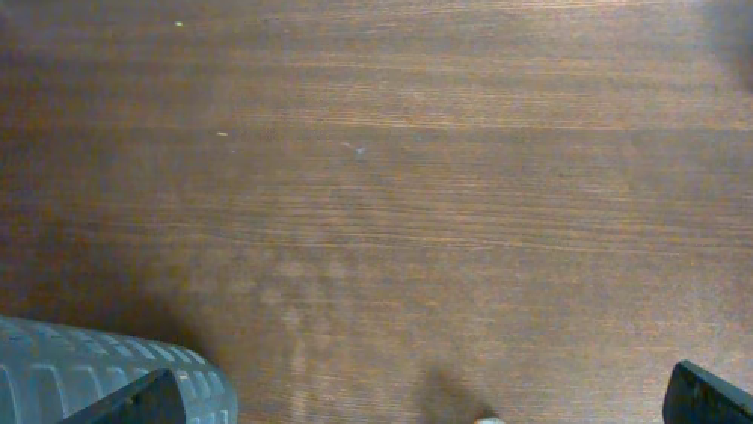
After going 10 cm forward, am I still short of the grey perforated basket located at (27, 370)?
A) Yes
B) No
B)
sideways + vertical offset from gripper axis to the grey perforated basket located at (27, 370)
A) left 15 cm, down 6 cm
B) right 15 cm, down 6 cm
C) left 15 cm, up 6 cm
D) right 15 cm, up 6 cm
A)
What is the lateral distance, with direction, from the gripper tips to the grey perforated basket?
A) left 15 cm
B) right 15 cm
A)
